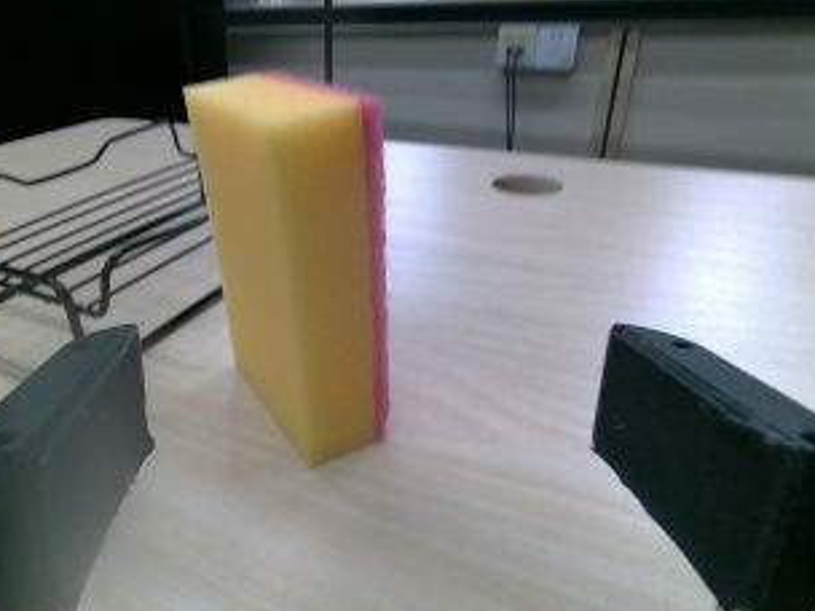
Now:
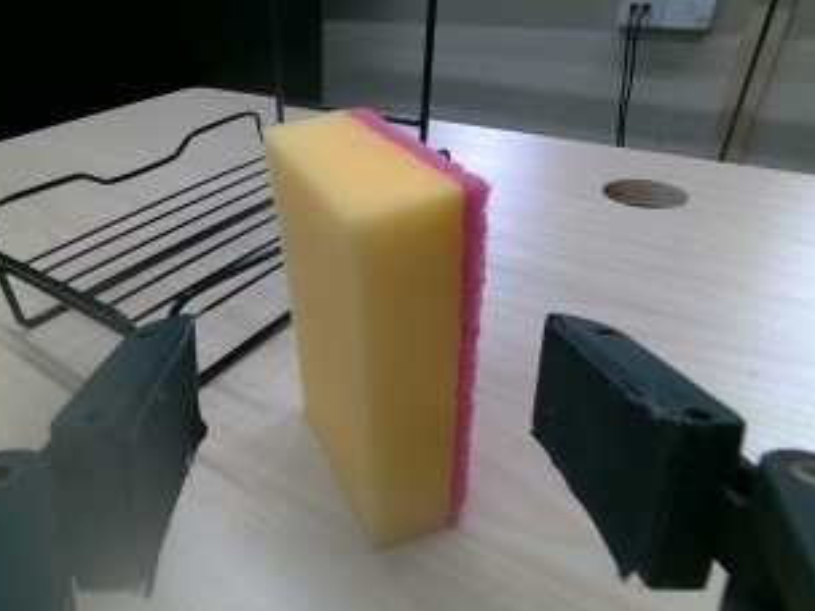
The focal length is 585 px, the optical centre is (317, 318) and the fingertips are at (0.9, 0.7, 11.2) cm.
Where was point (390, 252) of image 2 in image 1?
[305, 153]
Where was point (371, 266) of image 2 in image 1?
[289, 166]
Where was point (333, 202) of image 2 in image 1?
[251, 117]
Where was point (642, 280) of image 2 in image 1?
[532, 248]
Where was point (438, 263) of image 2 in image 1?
[346, 169]
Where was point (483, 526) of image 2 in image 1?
[406, 437]
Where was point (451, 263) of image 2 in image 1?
[356, 170]
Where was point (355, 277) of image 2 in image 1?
[276, 178]
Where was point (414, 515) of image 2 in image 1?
[344, 435]
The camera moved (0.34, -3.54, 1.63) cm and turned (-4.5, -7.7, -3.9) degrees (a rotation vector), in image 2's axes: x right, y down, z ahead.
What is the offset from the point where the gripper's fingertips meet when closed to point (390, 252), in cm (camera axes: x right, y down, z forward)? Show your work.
Same point in image 1: (305, 153)
Lens distortion: small
Without the rotation = (305, 153) rotated by (4.5, 7.7, 3.9) degrees = (398, 103)
Shift in y = 103 − 252 = -149 px
Pixels from centre = 103 − 318 = -215 px
Depth = (focal length × move down − pixels from centre × move ahead) / shift = (585 × (-3.54) − (-215) × 1.63) / (-149) = (-2070.9 − (-350.45)) / (-149) = -1720.45 / (-149) = 11.5 cm
Right of the camera = (x − centre x) × depth / focal length = (390 − 317) × 11.5 / 585 = 1.4 cm
Down from the camera = (y − centre y) × depth / focal length = (252 − 318) × 11.5 / 585 = -1.3 cm
Offset = (right, down, depth) − fingertips = (1.4, -1.3, 11.5) − (0.9, 0.7, 11.2) = (0.5, -2.0, 0.3) cm
Between the fingers? maybe
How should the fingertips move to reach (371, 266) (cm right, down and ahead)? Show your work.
Same point in image 1: (289, 166)
Lens distortion: small
Without the rotation = (289, 166) rotated by (4.5, 7.7, 3.9) degrees = (380, 116)
Shift in y = 116 − 266 = -150 px
Pixels from centre = 116 − 318 = -202 px
Depth = (focal length × move down − pixels from centre × move ahead) / shift = (585 × (-3.54) − (-202) × 1.63) / (-150) = (-2070.9 − (-329.26)) / (-150) = -1741.64 / (-150) = 11.6 cm
Right of the camera = (x − centre x) × depth / focal length = (371 − 317) × 11.6 / 585 = 1.1 cm
Down from the camera = (y − centre y) × depth / focal length = (266 − 318) × 11.6 / 585 = -1.0 cm
Offset = (right, down, depth) − fingertips = (1.1, -1.0, 11.6) − (0.9, 0.7, 11.2) = (0.2, -1.7, 0.4) cm
Between the fingers? maybe
